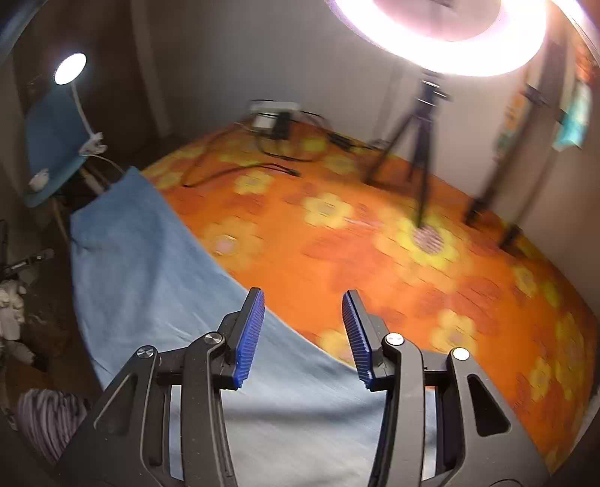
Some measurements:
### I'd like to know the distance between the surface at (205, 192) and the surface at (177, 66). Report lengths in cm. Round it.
96

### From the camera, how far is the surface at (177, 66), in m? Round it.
0.78

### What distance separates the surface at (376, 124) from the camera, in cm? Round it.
41

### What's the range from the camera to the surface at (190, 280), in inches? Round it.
10

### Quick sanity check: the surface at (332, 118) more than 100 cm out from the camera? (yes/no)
no

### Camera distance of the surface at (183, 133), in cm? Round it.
121

